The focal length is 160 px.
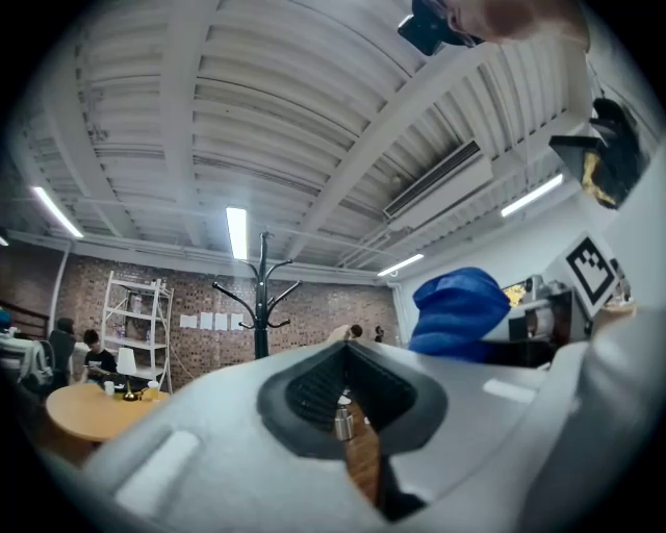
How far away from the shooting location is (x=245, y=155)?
3.835ft

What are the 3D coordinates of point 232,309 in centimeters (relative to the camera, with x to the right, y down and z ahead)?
(-172.7, 74.3, 224.9)

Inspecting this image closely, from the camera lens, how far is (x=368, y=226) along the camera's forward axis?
2.52 meters

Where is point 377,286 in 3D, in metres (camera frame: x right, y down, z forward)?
(1.090, 0.614, 4.232)

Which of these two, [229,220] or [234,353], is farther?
[234,353]

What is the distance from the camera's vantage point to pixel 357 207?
6.810 ft

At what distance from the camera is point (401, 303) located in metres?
4.14

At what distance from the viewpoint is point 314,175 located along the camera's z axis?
1536mm

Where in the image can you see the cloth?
(458, 313)

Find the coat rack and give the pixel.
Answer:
[261,297]

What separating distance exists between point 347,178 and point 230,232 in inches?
50.33

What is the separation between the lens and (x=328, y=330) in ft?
9.82

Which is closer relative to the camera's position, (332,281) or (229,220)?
(229,220)

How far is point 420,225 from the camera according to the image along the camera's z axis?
2.21m

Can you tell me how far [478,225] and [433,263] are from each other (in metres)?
1.20

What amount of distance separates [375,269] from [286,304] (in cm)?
242.3

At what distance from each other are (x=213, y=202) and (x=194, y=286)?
4.791 feet

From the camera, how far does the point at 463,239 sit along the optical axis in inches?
97.15
